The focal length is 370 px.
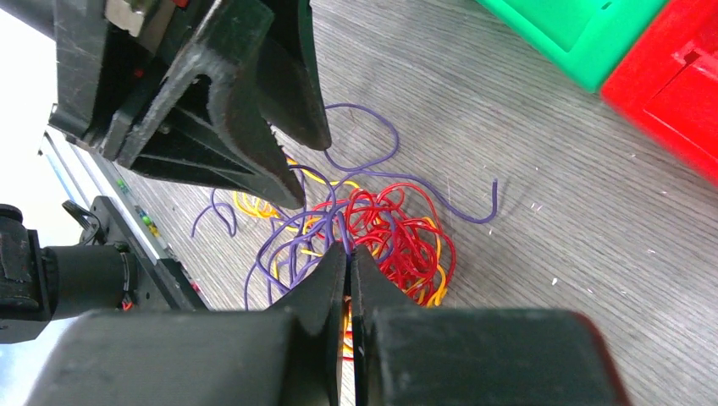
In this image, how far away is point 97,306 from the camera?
31.3 centimetres

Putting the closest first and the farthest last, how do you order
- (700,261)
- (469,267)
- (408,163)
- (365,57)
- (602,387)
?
1. (602,387)
2. (700,261)
3. (469,267)
4. (408,163)
5. (365,57)

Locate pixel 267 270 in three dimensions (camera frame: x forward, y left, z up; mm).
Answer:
(257, 61, -44)

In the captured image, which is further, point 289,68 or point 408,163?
point 408,163

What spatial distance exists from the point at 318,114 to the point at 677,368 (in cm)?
17.7

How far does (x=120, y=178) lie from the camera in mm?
393

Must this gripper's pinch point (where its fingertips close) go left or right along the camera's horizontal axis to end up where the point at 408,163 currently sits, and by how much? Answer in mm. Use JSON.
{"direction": "right", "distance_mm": 33}

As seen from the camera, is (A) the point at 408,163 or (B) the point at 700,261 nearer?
(B) the point at 700,261

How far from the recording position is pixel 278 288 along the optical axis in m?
0.246

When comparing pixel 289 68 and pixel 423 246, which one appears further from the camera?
pixel 423 246

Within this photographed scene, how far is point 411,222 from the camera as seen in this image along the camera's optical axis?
0.188 metres

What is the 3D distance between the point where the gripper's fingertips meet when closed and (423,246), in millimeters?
53

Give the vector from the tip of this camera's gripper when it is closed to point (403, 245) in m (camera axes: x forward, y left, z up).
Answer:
(0.037, -0.028, -0.001)

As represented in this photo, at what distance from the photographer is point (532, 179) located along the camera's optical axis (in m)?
0.168

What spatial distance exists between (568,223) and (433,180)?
6.6cm

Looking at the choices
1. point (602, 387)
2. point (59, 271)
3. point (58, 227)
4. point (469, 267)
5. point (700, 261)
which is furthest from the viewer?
point (58, 227)

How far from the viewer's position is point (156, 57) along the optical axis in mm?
104

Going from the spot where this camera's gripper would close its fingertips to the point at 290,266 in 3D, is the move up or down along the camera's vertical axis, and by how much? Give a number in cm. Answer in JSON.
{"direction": "down", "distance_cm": 2.1}

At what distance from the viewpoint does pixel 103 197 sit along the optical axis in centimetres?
38.8

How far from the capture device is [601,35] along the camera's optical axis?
0.119m

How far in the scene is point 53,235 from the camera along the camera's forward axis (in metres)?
0.470

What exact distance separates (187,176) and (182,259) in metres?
0.183

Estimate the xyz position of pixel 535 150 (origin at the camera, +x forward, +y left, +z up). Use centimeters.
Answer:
(16.8, -8.3, 2.7)

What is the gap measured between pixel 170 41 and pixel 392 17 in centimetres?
15.2

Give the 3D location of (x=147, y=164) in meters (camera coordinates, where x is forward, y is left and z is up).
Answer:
(0.147, 0.084, 0.017)

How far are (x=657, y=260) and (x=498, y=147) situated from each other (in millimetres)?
78

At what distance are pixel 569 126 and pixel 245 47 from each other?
143mm
